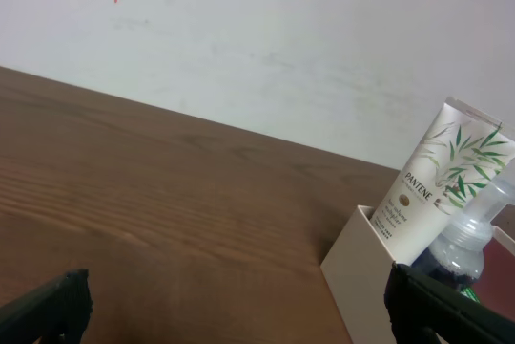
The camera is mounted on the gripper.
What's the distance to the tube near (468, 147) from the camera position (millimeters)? About 221 mm.
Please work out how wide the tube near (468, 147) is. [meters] Best guess: 0.05 m.
